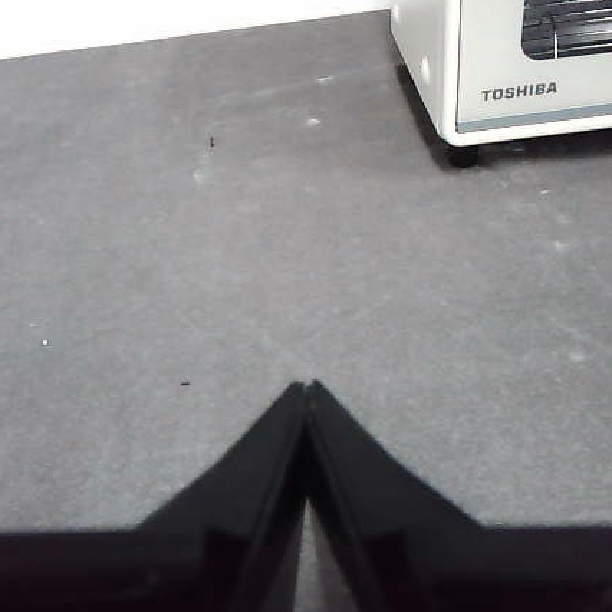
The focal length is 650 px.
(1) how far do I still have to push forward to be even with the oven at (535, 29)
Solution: 0.26 m.
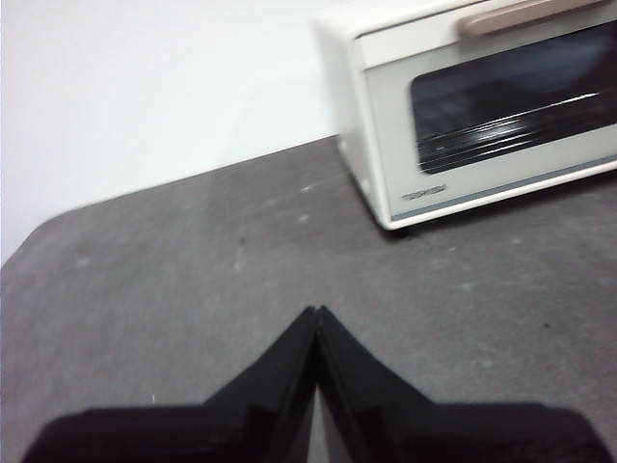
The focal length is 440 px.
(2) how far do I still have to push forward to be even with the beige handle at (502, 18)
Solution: 0.23 m.
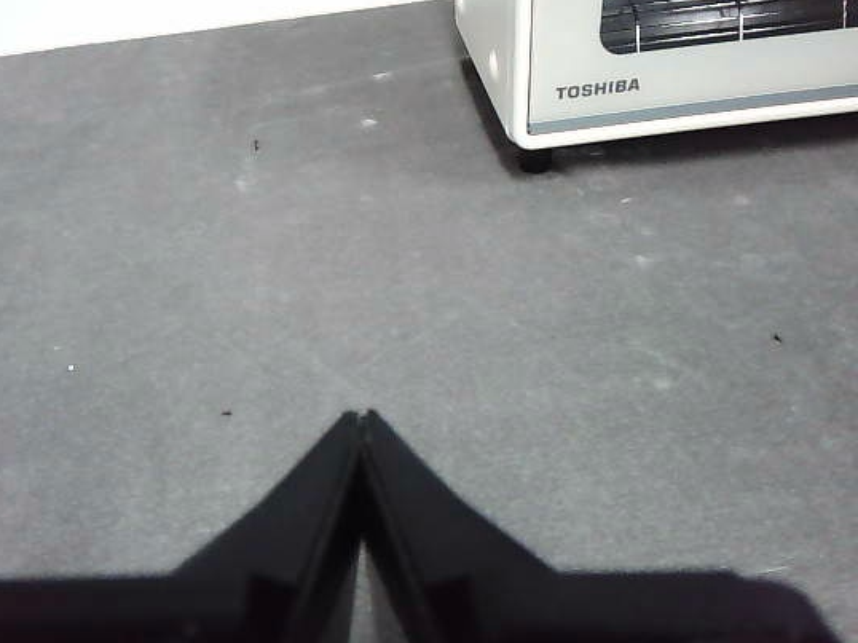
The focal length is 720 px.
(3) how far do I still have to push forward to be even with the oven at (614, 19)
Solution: 0.26 m.
